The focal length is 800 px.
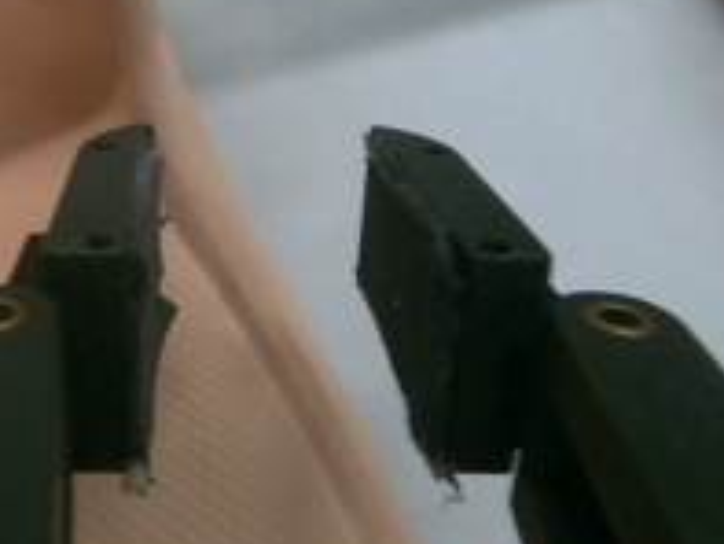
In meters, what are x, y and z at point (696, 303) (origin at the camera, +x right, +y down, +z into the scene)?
(0.063, 0.006, 0.169)

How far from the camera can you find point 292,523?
13.0 centimetres

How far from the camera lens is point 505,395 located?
3.39 inches

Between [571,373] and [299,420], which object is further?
[299,420]

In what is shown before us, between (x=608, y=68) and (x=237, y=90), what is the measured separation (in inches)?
3.41

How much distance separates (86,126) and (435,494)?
0.324ft

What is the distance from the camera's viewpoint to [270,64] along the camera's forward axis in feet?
0.597

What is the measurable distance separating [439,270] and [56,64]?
113 millimetres

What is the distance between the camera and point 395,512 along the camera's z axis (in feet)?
0.443

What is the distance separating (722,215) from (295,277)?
0.295 ft

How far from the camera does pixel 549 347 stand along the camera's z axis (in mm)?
81

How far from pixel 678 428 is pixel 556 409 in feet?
0.043

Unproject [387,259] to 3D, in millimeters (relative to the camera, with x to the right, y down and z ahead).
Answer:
(3, -2, 101)

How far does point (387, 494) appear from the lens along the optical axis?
0.136 metres

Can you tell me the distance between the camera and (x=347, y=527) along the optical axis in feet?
0.435

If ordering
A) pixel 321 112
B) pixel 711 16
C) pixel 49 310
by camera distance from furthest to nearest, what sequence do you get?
pixel 711 16 > pixel 321 112 > pixel 49 310

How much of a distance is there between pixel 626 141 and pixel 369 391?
0.084 meters

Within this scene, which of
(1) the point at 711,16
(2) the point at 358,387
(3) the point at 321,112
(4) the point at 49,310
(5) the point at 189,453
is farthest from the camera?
(1) the point at 711,16

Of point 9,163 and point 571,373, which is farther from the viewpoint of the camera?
point 9,163

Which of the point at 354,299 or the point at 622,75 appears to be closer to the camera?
the point at 354,299

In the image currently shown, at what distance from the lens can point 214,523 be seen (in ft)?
0.408

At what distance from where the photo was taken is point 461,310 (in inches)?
3.22

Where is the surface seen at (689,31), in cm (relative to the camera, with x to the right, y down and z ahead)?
(7.7, -5.8, 20.5)
